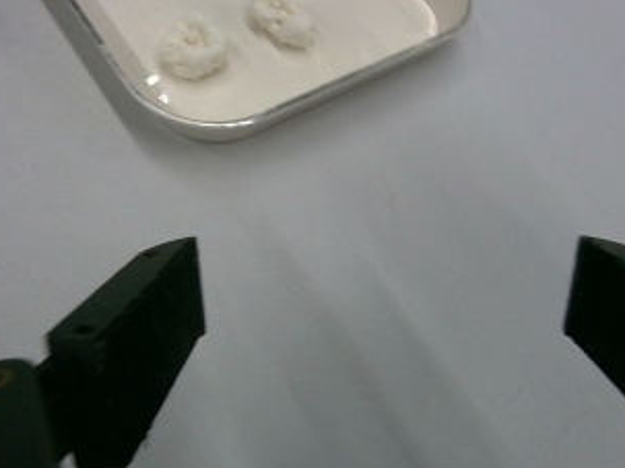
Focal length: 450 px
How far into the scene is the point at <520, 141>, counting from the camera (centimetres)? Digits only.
18.4
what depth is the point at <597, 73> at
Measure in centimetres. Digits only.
21.1
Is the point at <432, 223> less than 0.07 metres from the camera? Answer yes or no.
No.
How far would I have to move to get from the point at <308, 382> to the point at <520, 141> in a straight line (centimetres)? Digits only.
13.3
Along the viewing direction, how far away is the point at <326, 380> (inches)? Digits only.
5.2
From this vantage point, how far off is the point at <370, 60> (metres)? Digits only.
0.184
